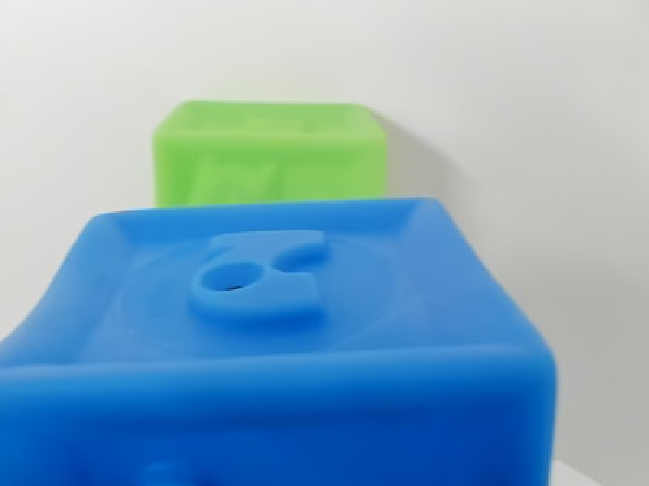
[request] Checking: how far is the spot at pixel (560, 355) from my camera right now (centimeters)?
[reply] Depth: 23.7 cm.
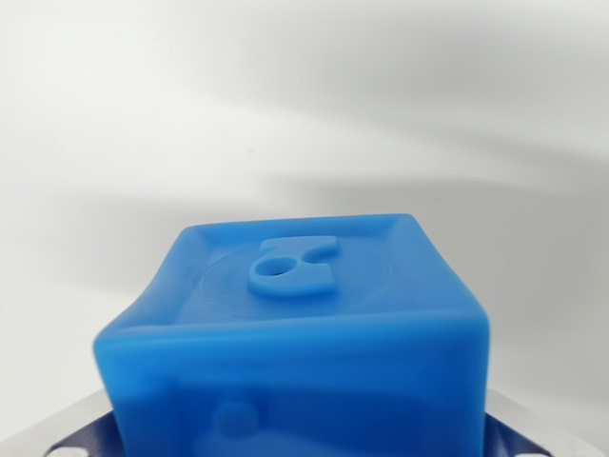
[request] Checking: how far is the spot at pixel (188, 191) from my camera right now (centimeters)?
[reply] Depth: 17.2 cm.
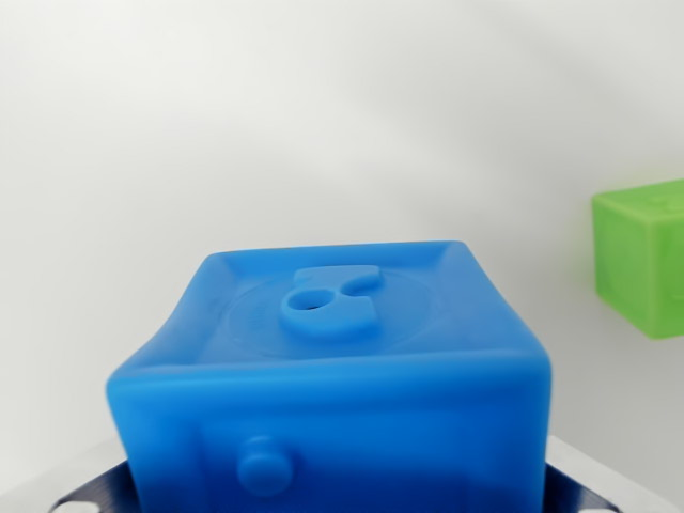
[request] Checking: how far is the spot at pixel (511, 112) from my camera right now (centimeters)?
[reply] Depth: 25.0 cm.
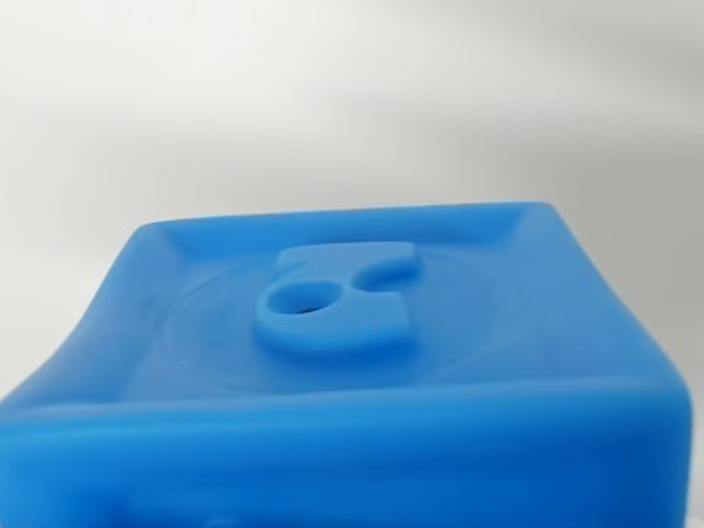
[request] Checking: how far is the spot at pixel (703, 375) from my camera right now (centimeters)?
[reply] Depth: 24.3 cm.
